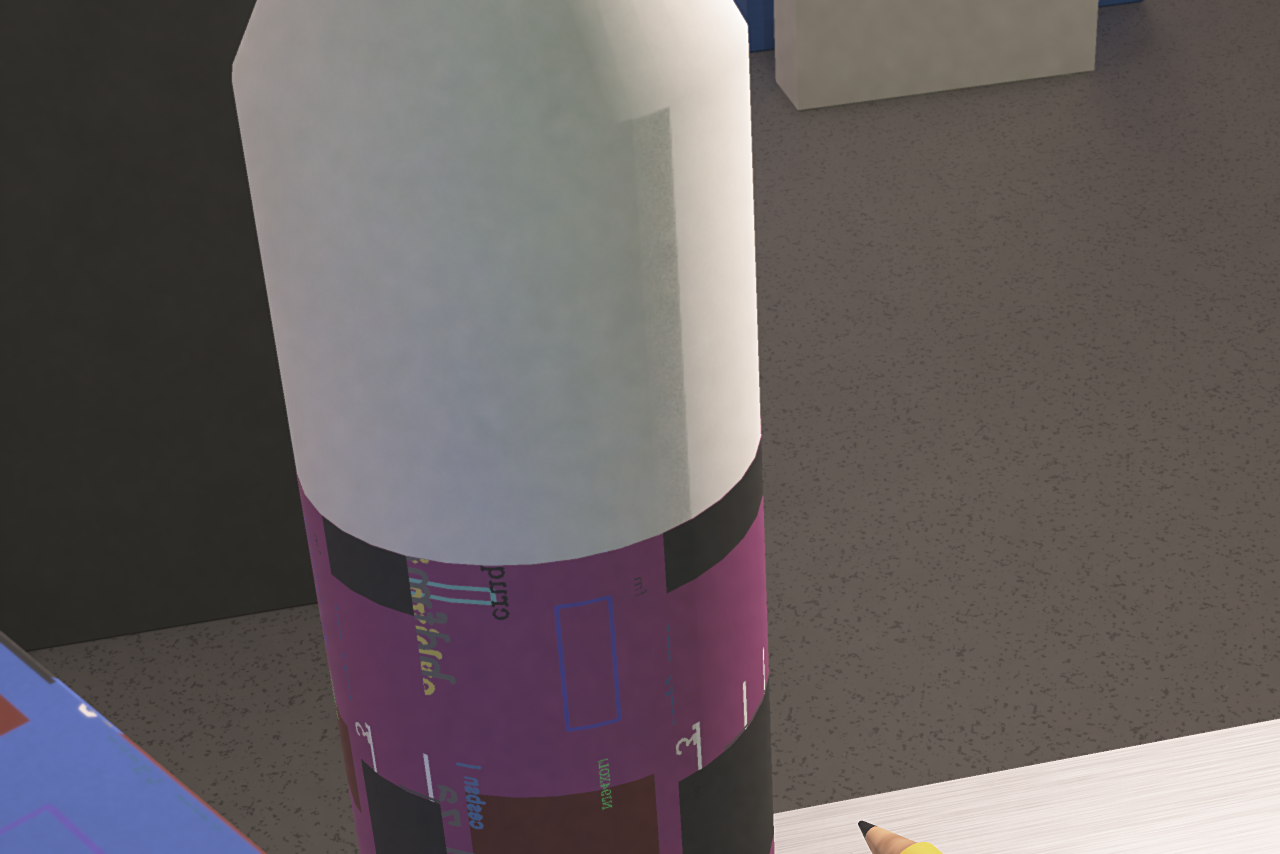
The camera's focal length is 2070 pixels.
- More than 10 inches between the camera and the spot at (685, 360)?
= yes
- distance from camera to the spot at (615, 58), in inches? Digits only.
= 12.6
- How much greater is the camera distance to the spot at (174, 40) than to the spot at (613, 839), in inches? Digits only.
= 43.0
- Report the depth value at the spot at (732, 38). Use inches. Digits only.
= 13.4
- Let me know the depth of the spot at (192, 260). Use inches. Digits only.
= 61.7
